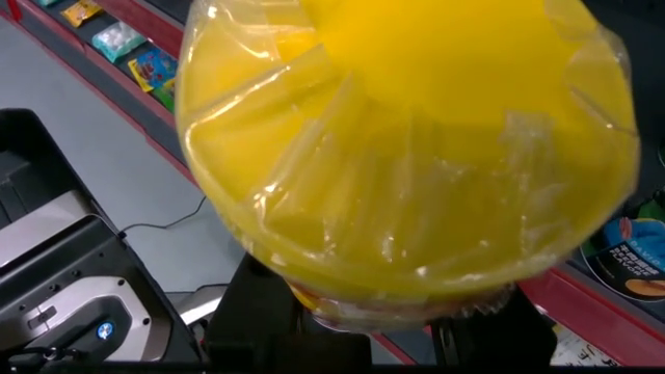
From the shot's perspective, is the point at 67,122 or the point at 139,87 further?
the point at 67,122

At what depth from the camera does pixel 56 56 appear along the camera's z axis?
1.584 metres

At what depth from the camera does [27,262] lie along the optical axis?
0.389 meters

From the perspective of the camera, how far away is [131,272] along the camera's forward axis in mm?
410

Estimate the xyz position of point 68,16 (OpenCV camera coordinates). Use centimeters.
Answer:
(-81.1, -53.3, 104.5)

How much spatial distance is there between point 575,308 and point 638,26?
0.306m

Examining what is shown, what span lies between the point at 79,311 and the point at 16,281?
8.0cm

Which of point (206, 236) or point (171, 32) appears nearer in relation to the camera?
point (171, 32)

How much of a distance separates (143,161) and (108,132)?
0.244 meters

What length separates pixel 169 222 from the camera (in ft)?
4.179

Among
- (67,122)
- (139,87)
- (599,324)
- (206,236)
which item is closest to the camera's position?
(599,324)

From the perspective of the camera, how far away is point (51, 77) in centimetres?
161.4

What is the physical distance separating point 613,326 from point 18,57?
7.834 ft

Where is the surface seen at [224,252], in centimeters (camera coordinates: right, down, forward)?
(-37.5, 23.2, 121.0)

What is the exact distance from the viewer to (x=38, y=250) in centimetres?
39.4

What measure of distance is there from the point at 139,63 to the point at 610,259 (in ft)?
3.456

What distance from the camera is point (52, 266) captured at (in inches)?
15.75

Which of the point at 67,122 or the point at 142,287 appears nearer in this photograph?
the point at 142,287

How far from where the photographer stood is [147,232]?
1.281 m

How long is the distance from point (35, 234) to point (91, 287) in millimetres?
93

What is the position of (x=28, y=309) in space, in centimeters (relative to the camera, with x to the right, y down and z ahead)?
(-33.8, 13.5, 38.0)

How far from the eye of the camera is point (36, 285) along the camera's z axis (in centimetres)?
39.3

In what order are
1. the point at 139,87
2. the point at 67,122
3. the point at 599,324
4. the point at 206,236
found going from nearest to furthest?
1. the point at 599,324
2. the point at 139,87
3. the point at 206,236
4. the point at 67,122
